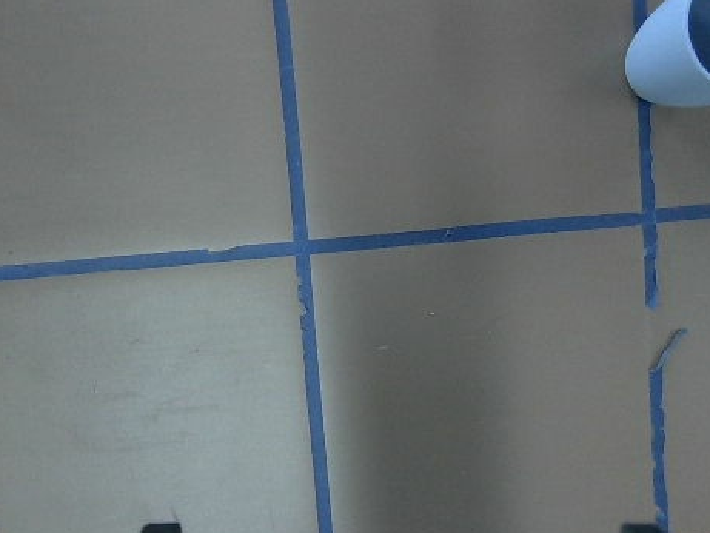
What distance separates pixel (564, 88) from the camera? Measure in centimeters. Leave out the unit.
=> 49.1
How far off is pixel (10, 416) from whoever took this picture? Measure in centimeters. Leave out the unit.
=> 49.4
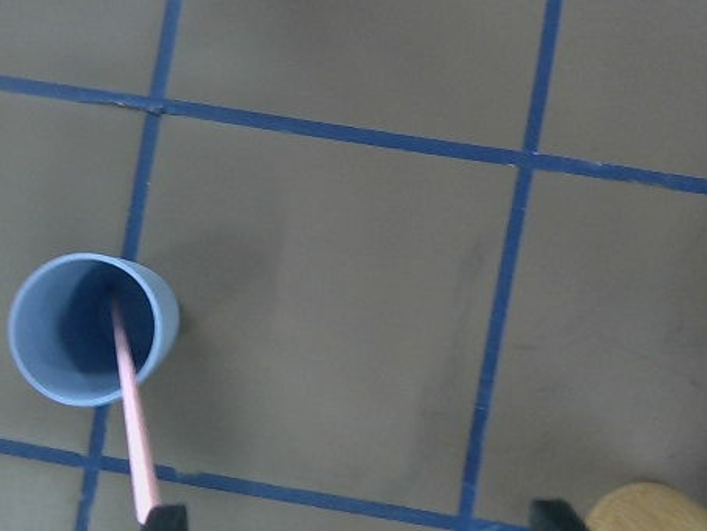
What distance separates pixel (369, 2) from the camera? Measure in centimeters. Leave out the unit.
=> 46.6
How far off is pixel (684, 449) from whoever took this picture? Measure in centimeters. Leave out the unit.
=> 47.6
